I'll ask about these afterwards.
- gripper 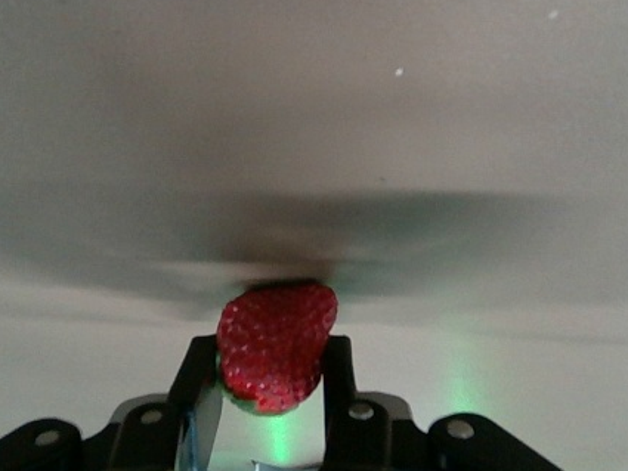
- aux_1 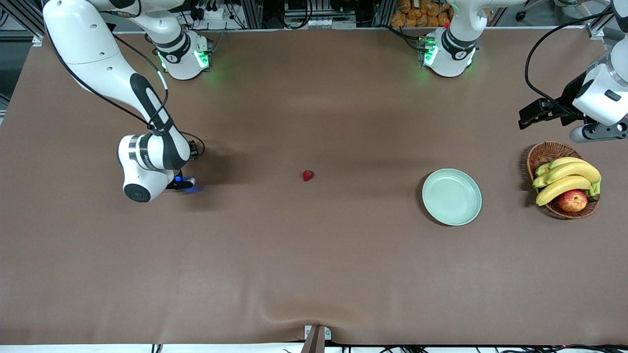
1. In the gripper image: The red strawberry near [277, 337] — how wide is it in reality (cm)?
2.7
